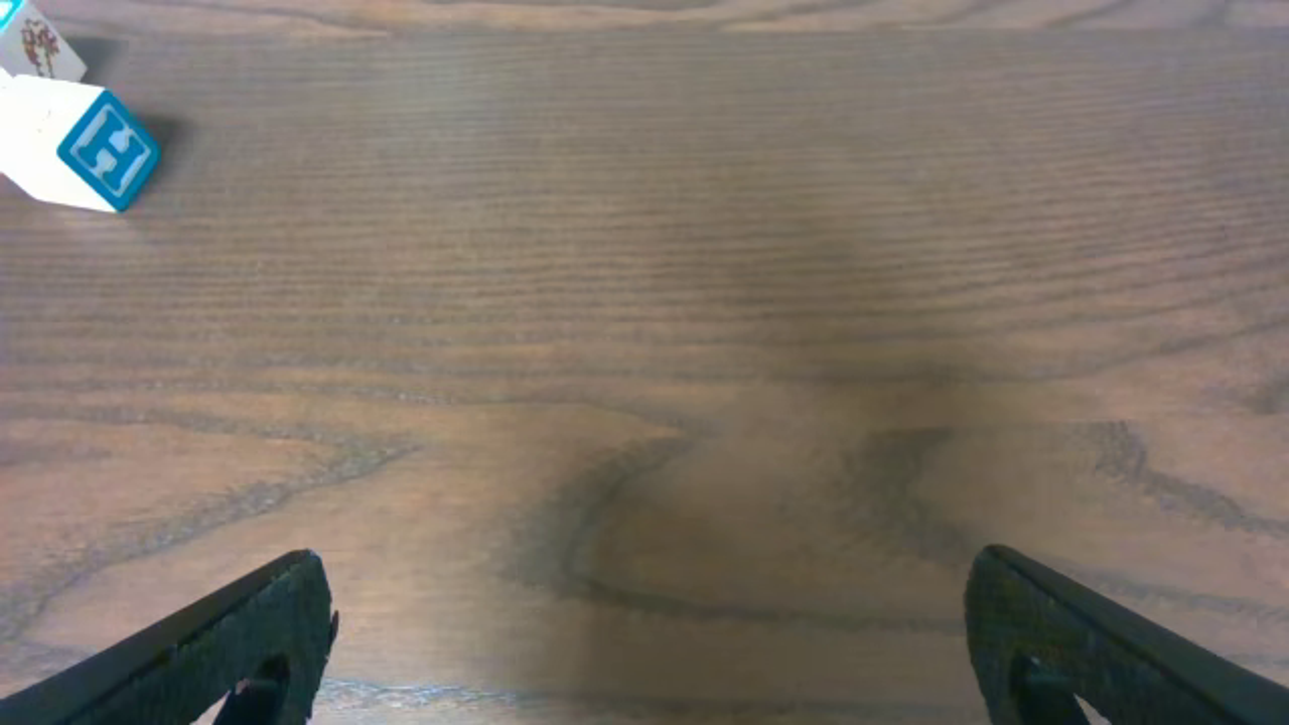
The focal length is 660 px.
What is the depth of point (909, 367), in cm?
20.4
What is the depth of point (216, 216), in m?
0.224
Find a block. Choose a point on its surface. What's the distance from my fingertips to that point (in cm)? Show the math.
Where the fingertips would meet: pixel (637, 599), depth ≈ 9.5 cm
Block: pixel (77, 148), depth ≈ 20.4 cm
Forward = object depth - fingertip depth = 20.4 - 9.5 = 10.9 cm
Right of the fingertips ≈ -17.7 cm
Down from the fingertips ≈ -10.2 cm
Distance = √(forward² + right² + down²) = √(10.9² + (-17.7)² + (-10.2)²) = 23.2 cm
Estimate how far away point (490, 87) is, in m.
0.255
